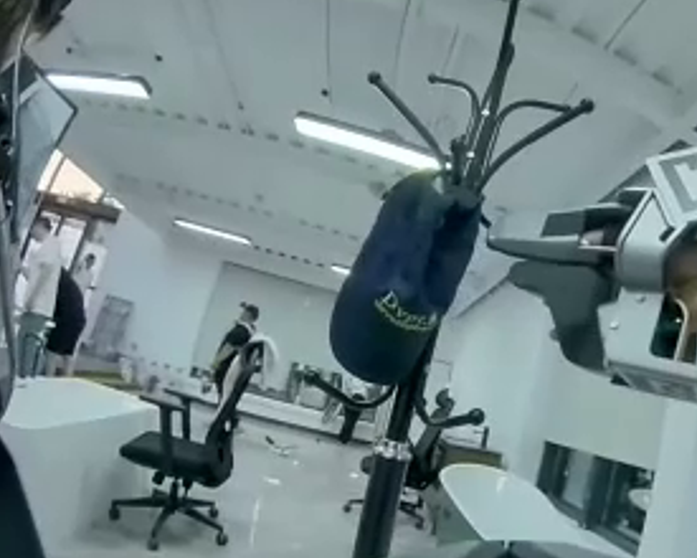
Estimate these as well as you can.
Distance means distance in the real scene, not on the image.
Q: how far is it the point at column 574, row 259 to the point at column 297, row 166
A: About 3.77 m
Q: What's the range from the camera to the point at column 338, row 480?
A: About 3.86 m
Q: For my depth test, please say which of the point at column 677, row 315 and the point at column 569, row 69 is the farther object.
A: The point at column 569, row 69
